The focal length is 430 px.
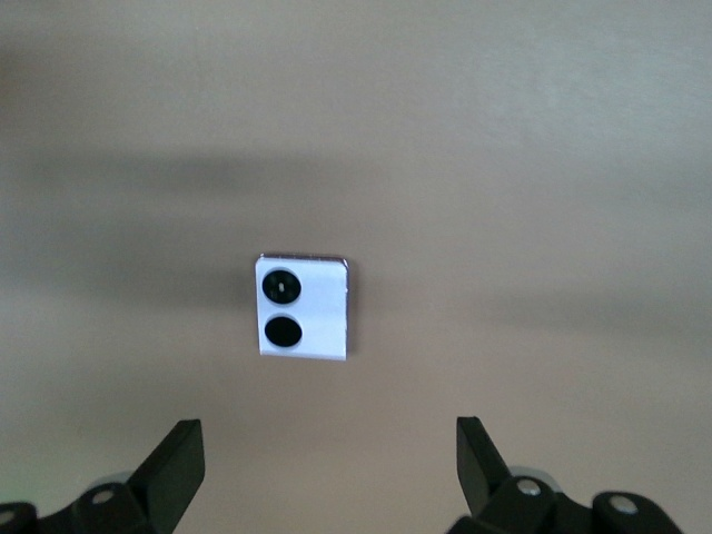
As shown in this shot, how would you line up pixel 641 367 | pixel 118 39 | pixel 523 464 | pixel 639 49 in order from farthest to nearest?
pixel 523 464 > pixel 641 367 > pixel 118 39 > pixel 639 49

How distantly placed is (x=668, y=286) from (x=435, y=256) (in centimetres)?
17.7

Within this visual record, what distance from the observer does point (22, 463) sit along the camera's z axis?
0.455 metres

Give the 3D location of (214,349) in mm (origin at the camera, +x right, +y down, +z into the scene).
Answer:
(-130, 73, 386)

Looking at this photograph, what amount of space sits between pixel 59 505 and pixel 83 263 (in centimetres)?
29.1

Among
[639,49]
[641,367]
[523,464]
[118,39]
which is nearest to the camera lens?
[639,49]

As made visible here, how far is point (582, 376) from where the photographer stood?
13.92 inches

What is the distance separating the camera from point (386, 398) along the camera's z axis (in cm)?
38.1

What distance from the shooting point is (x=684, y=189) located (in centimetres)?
30.2

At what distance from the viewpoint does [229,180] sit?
0.337 m

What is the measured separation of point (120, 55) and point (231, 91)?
8.8 centimetres

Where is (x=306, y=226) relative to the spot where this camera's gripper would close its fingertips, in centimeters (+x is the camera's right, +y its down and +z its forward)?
(-3.1, -9.3, 17.8)

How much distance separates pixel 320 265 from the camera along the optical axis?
334mm

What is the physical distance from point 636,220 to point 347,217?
213 millimetres

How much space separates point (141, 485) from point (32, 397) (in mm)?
418

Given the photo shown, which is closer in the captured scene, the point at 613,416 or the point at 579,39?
the point at 579,39

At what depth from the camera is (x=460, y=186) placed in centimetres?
31.9

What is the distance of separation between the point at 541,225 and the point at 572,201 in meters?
0.027

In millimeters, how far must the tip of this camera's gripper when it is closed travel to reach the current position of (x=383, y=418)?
239

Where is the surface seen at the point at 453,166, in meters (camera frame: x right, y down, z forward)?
(0.069, -0.075, 0.315)

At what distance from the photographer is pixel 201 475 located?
5.73 inches

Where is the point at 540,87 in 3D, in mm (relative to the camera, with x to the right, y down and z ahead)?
(124, -124, 293)

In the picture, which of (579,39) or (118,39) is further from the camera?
(118,39)

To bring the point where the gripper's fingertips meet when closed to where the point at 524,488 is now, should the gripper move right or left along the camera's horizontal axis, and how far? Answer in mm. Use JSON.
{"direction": "right", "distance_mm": 51}

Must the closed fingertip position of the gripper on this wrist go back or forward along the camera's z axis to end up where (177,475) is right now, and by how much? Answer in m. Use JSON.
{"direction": "back", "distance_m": 0.036}

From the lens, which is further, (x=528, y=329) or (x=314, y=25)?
(x=528, y=329)

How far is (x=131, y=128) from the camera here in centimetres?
33.3
